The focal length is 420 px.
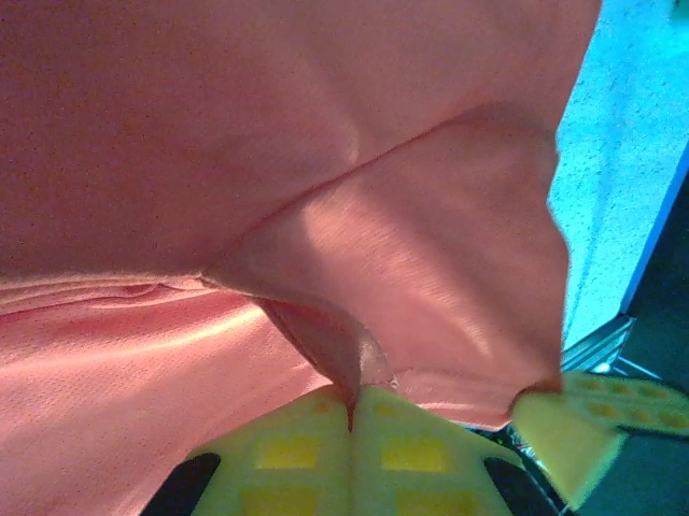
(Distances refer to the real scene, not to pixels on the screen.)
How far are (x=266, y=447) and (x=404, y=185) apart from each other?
122mm

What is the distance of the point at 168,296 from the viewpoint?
0.445ft

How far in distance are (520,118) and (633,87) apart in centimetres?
15.1

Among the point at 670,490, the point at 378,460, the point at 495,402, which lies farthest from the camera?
the point at 495,402

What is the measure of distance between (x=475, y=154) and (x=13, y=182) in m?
0.165

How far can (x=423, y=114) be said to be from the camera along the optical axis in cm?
17.3

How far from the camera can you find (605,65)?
0.837ft

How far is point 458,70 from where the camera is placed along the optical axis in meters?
0.176

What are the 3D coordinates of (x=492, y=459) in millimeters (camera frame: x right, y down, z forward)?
(22, 30, 62)

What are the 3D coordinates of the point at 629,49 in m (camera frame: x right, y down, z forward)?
(0.181, -0.132, 0.264)

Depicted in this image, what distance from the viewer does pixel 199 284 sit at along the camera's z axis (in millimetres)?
138

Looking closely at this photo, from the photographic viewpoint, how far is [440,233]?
175 mm

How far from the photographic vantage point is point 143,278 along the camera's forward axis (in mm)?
127

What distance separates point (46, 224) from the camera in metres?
0.111

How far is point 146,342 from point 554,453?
0.153m

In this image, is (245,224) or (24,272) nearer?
(24,272)

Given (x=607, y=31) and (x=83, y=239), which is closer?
(x=83, y=239)

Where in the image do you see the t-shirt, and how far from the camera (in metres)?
(269, 161), 0.142 metres
